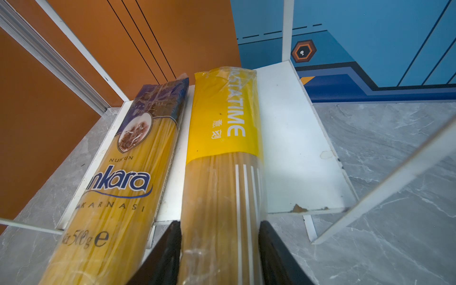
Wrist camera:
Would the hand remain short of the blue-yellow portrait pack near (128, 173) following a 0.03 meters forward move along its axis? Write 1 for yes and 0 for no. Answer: 1
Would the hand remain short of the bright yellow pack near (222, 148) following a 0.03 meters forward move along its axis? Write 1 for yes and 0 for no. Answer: 1
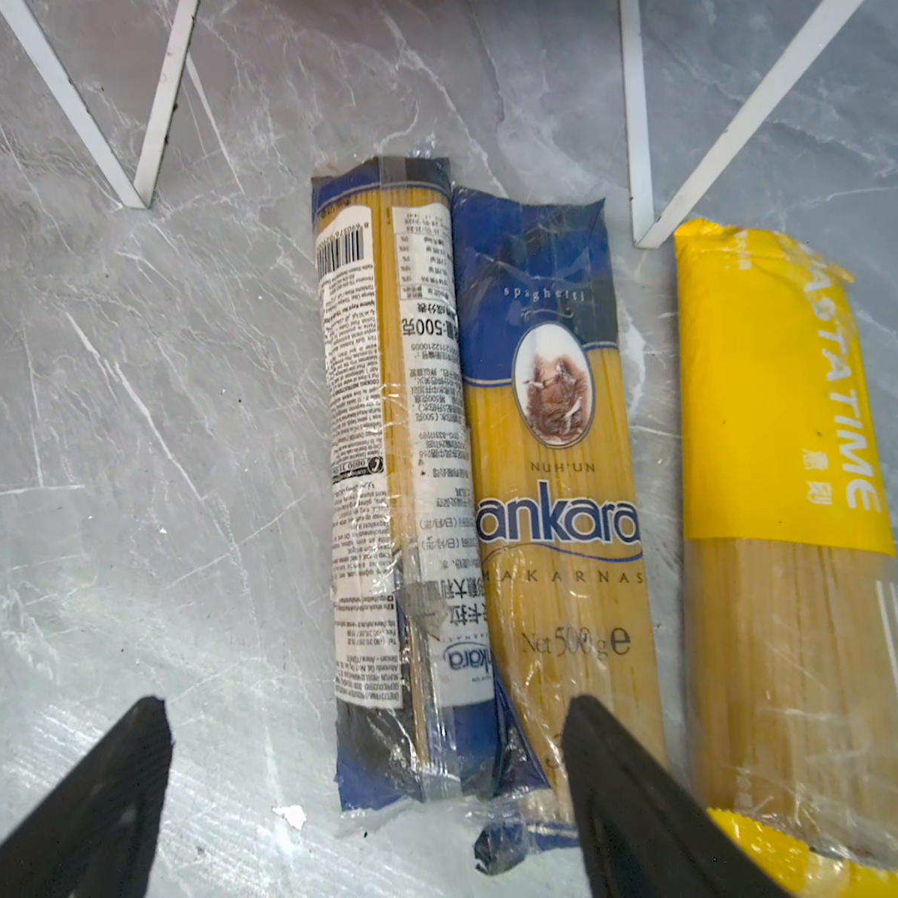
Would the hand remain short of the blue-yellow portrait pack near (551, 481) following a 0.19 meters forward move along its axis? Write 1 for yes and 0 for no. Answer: 0
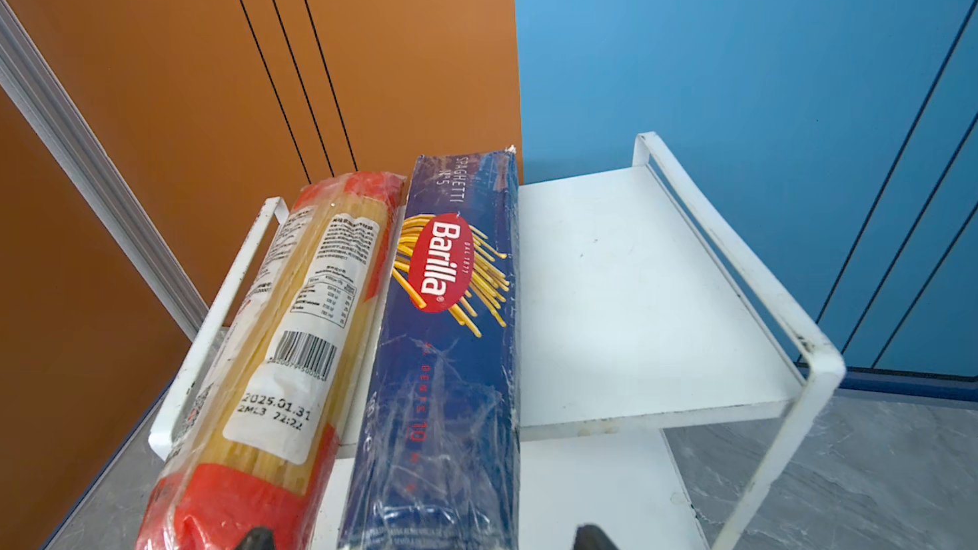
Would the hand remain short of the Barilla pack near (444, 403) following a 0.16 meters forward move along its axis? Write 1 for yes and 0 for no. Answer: 0
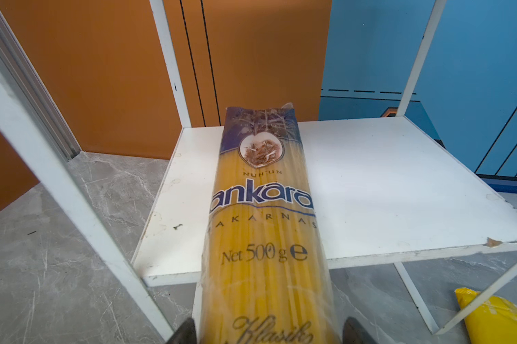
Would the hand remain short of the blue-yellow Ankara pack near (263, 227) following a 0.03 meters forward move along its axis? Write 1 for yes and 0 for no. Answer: 1
